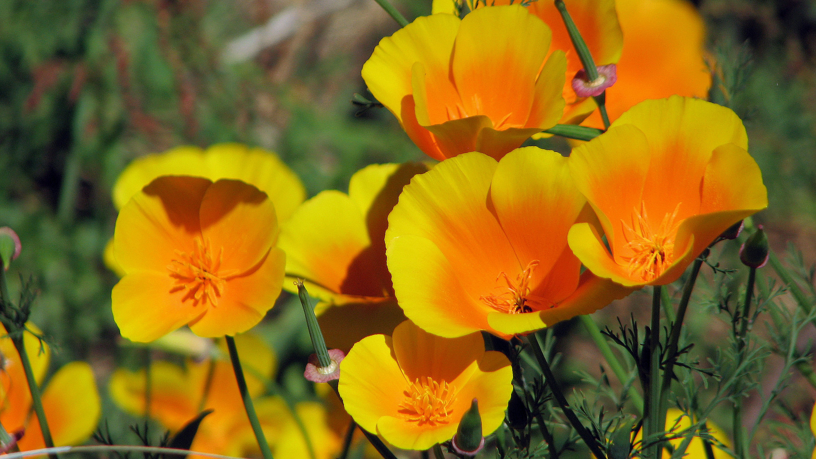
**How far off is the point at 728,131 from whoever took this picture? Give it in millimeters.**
I'd say 206 millimeters.

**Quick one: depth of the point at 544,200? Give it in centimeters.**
Roughly 20.8 centimeters from the viewpoint.

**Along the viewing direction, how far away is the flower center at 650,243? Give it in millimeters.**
Looks like 213 millimeters.

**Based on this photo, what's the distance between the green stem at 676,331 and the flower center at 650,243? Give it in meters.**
Around 0.022 meters, point to point.

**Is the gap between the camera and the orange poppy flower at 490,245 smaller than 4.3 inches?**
no

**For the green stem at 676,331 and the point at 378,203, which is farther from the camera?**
the point at 378,203

